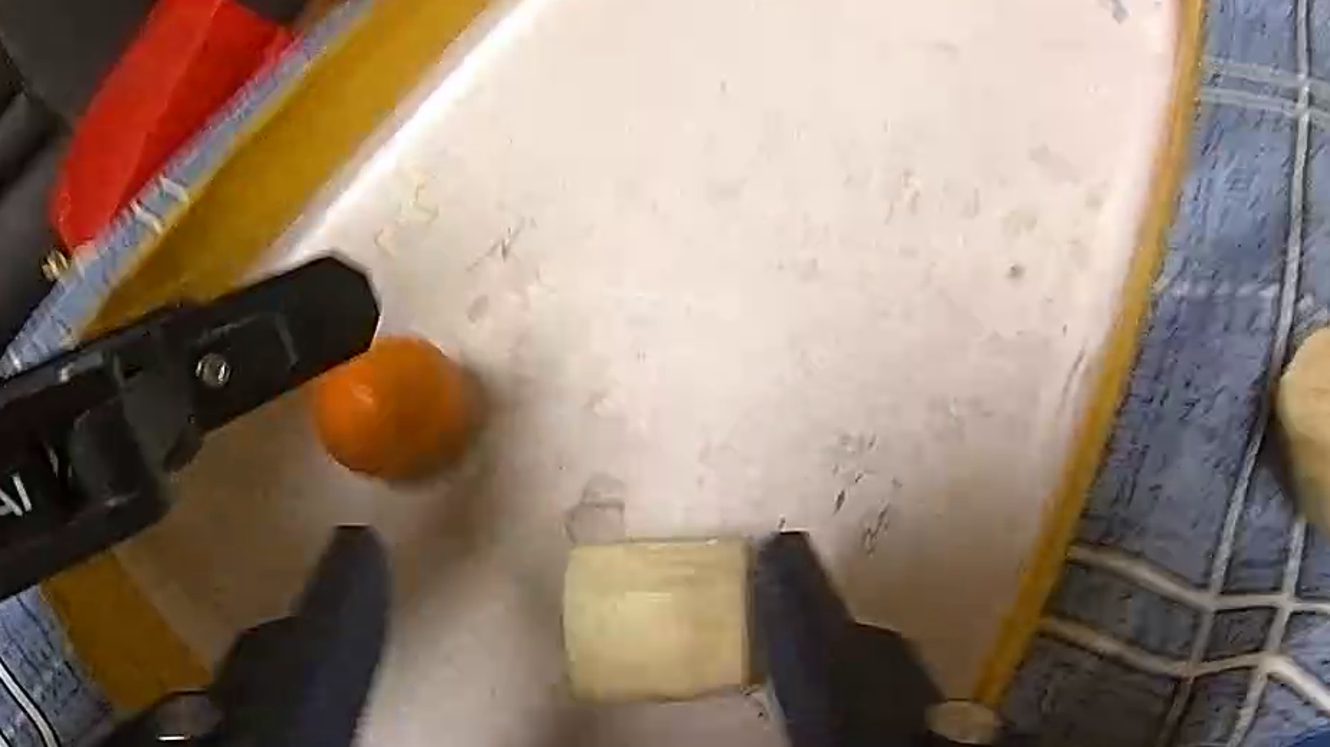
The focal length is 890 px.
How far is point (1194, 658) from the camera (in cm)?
11.6
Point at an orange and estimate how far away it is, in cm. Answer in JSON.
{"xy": [390, 424], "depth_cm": 18.2}
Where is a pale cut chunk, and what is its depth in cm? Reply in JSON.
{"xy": [656, 618], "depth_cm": 14.0}
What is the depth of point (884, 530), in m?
0.158
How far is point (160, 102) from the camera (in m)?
0.727
